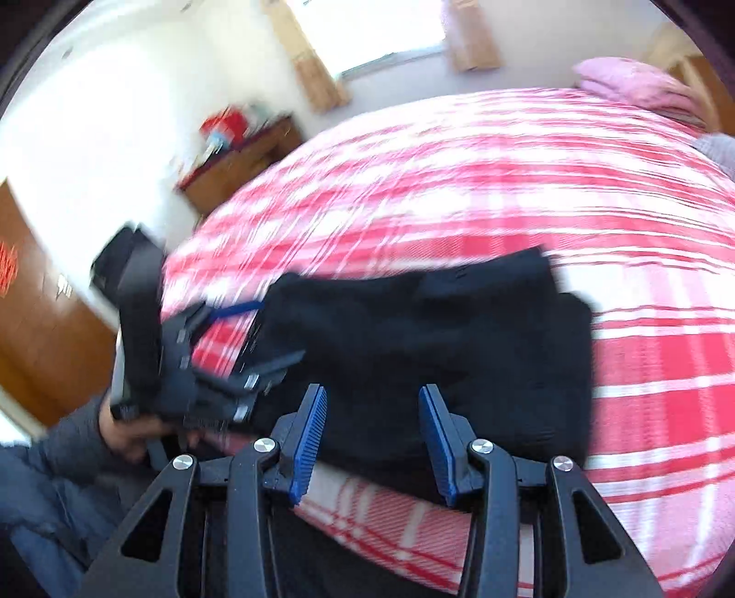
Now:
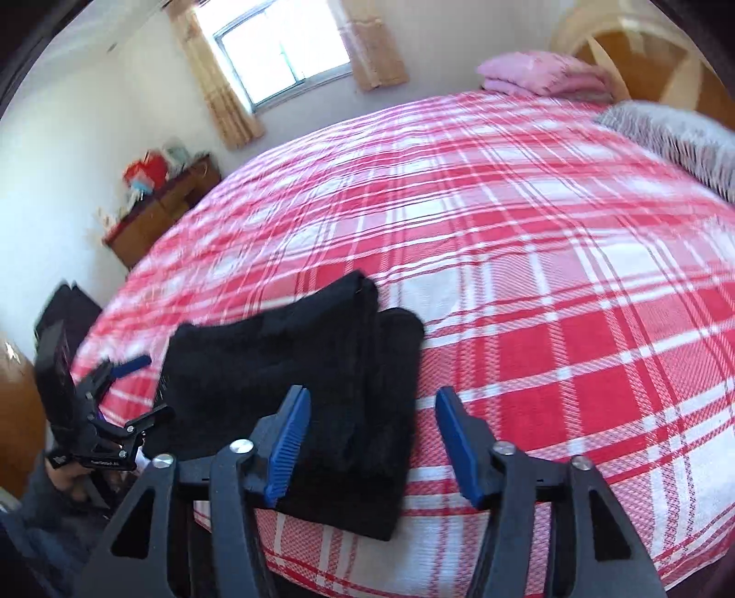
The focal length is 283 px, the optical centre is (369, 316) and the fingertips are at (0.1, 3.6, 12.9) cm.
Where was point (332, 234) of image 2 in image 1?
[465, 206]
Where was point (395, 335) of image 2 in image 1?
[573, 320]
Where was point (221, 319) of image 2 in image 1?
[335, 273]
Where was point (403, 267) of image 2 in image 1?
[558, 253]
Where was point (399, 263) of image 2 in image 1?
[552, 249]
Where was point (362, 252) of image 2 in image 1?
[507, 230]
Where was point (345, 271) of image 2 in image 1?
[492, 245]
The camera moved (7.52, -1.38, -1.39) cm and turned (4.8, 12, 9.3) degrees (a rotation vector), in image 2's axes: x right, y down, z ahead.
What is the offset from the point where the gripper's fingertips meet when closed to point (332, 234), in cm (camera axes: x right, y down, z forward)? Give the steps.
In image 1: (465, 206)
Lens distortion: too large to triangulate
Depth ≈ 35.0 cm
Right of the camera ≈ -4.8 cm
Down from the camera ≈ -10.4 cm
Offset = (right, down, depth) - fingertips = (-4.8, -10.4, 35.0) - (0.1, 3.6, 12.9) = (-4.9, -14.0, 22.1) cm
Between the fingers? no
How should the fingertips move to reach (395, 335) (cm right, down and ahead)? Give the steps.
In image 1: (573, 320)
Lens distortion: too large to triangulate
Depth ≈ 17.7 cm
Right of the camera = (x - centre x) × depth / focal length = (395 - 369) × 17.7 / 283 = 1.6 cm
Down from the camera = (y - centre y) × depth / focal length = (335 - 316) × 17.7 / 283 = 1.2 cm
Offset = (right, down, depth) - fingertips = (1.6, 1.2, 17.7) - (0.1, 3.6, 12.9) = (1.5, -2.4, 4.8) cm
Between the fingers? no
